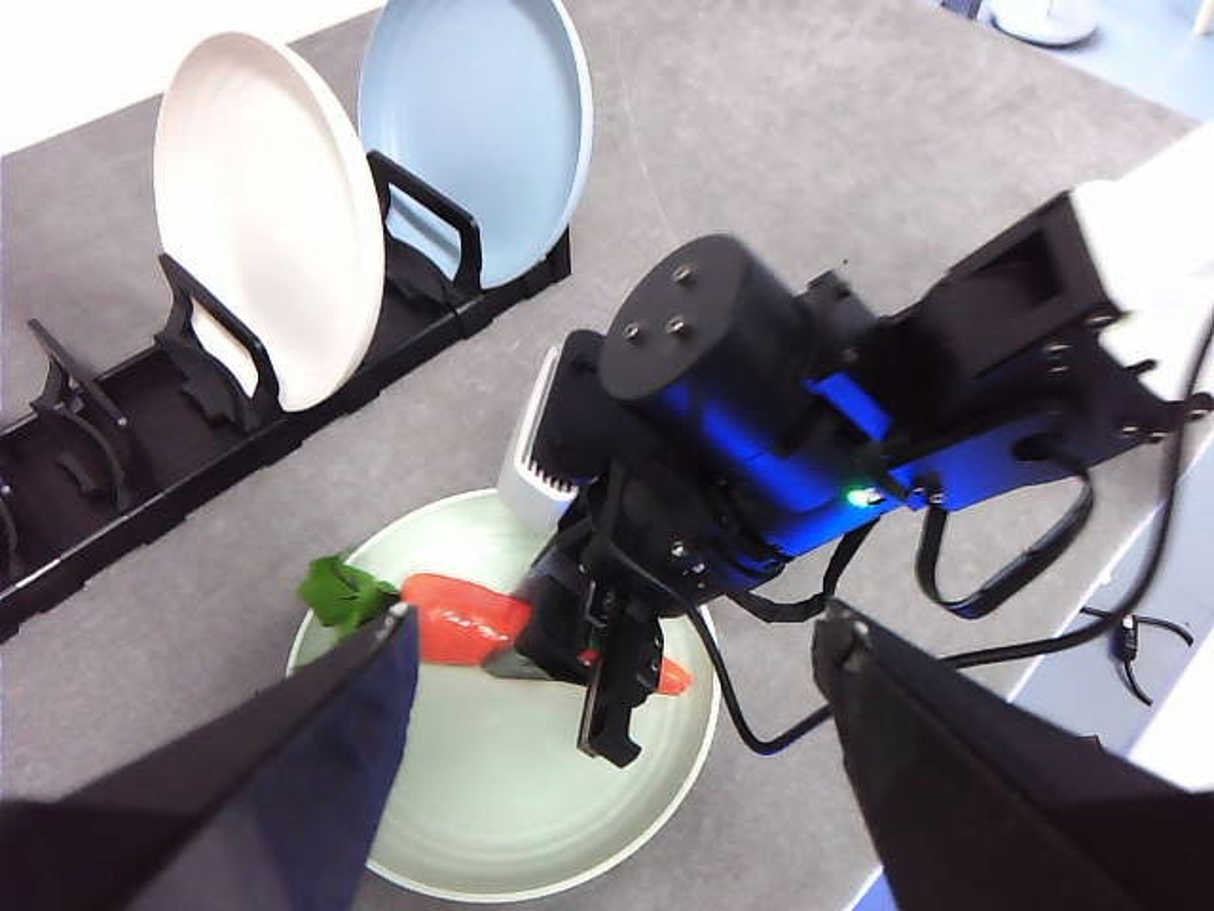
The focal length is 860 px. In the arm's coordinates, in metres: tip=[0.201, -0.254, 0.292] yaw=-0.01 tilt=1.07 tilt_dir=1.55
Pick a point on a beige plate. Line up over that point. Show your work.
Beige plate: pixel (268, 217)
Spot straight below the gripper: below the picture
Error right in the picture ~ -0.194 m
Error up in the picture ~ 0.353 m
Picture right, in the arm's axes = (cos(yaw), sin(yaw)) = (cos(-0.01), sin(-0.01)) = (1.000, -0.010)
Picture up, in the arm's axes = (-sin(yaw), cos(yaw)) = (0.010, 1.000)
Move = error right * picture right + error up * picture up = -0.194 * (1.000, -0.010) + 0.353 * (0.010, 1.000) = (-0.190, 0.355) m
Goal = tip + move = (0.201, -0.254) + (-0.190, 0.355) = (0.011, 0.101) m
Distance to move = sqrt((-0.190)**2 + 0.355**2) = 0.403 m
Lined up before the move (within 0.02 m)? 0.403 >= 0.02, so no
